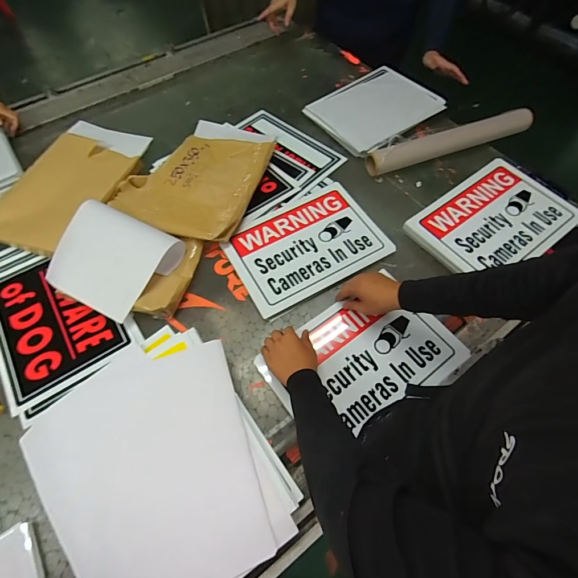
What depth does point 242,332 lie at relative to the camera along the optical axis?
0.739 metres

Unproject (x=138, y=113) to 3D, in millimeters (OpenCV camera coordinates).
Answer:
(-490, -573, 1135)

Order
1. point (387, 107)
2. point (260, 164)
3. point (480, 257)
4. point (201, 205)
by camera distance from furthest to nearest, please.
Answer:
point (387, 107) > point (260, 164) > point (201, 205) > point (480, 257)

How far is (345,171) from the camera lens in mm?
967

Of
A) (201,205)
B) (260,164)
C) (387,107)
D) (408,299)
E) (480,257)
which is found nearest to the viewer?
(408,299)

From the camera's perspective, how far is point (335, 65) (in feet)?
4.099

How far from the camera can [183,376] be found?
648 millimetres

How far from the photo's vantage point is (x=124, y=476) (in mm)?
582

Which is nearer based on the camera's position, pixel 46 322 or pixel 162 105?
pixel 46 322

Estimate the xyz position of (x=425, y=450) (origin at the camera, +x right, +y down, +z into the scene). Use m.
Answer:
(0.188, 0.221, 0.462)

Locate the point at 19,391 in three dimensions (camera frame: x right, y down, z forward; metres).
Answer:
(-0.531, 0.203, 0.694)

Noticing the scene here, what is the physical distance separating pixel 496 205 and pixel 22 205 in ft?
3.916

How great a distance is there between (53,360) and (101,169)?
528 millimetres

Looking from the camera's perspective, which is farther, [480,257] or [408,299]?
[480,257]

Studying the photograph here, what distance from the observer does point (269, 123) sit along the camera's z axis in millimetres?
1089

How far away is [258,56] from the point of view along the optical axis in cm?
126.0

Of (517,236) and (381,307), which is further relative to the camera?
(517,236)

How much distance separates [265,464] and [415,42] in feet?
5.423

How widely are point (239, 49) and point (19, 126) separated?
0.807 metres

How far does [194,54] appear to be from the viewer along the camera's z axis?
51.14 inches

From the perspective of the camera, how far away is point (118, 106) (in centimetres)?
113.8

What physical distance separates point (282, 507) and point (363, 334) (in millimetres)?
345

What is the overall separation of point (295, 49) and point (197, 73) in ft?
1.235
